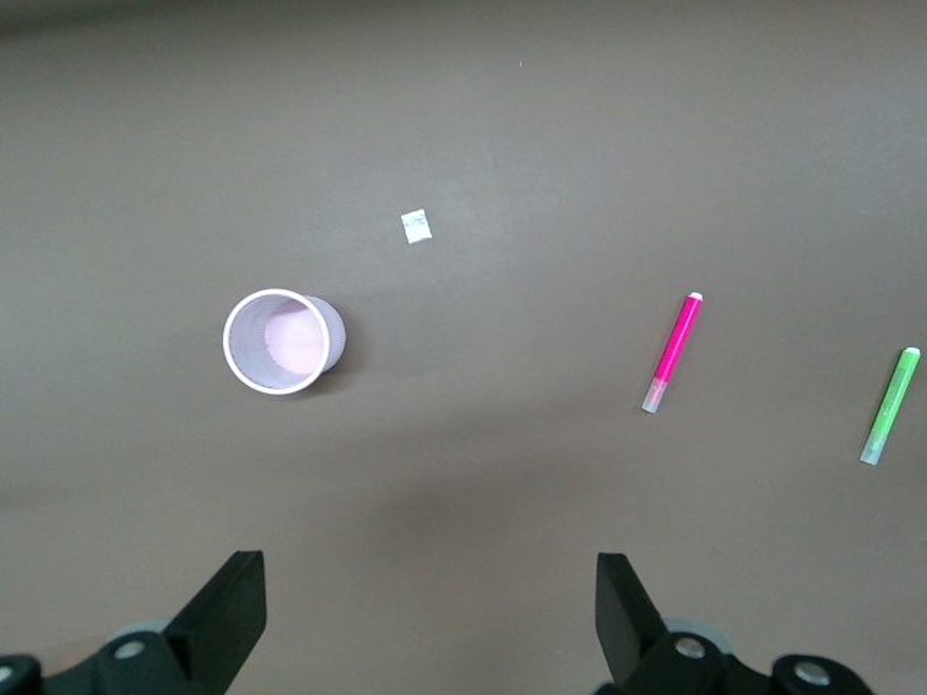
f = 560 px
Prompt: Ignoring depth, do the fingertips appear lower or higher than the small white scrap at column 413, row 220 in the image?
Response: lower

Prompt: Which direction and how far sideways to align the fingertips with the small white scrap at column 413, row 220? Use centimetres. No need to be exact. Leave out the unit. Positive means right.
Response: -4

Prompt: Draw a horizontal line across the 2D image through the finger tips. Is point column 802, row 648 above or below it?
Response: below

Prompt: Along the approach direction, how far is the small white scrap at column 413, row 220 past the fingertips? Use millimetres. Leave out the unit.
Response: 409

